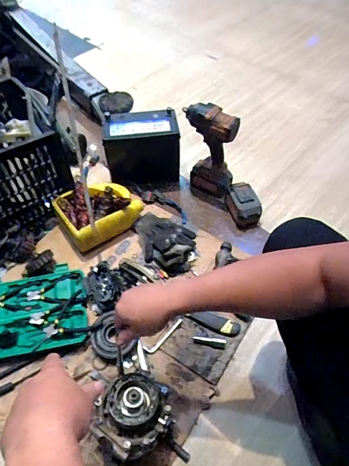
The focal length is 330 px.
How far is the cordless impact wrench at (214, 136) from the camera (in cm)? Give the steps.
Edge pixels: (209, 102), (219, 198)
Actual size parallel to the image plane ≈ 29.4 cm
Size in pixels = sqrt((219 - 209)^2 + (198 - 102)^2) = 97 px
Distance = focal length * actual size / size in pixels = 330 * 29.4 / 97 = 100.0 cm
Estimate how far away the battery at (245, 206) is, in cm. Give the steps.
Edge pixels: (232, 184), (254, 227)
Actual size parallel to the image plane ≈ 15.2 cm
Size in pixels = sqrt((254 - 232)^2 + (227 - 184)^2) = 48 px
Distance = focal length * actual size / size in pixels = 330 * 15.2 / 48 = 104.5 cm
